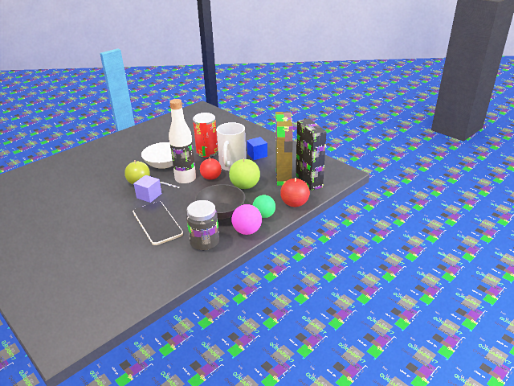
Distance from the bowl at (x=158, y=155) to the cube at (x=257, y=148)?
Roughly 0.30 meters
The bowl at (x=158, y=155) — depth?
Roughly 1.41 meters
How far back from the lens is the ball at (x=246, y=219)?
Roughly 1.06 meters
